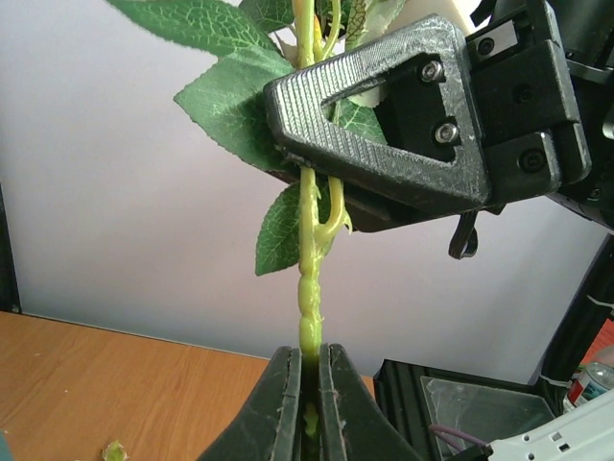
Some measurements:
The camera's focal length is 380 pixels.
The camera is 47.9 centimeters above the work surface.
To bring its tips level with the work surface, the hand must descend 40.9 centimeters.
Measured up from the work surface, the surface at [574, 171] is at 46.0 centimeters.
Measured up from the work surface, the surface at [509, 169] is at 45.7 centimeters.
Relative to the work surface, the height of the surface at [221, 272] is 12.4 centimeters.
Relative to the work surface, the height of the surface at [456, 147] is 46.1 centimeters.
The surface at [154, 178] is 27.3 centimeters above the work surface.
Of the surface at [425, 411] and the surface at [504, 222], the surface at [425, 411] is lower.
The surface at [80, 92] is 38.9 centimeters above the work surface.
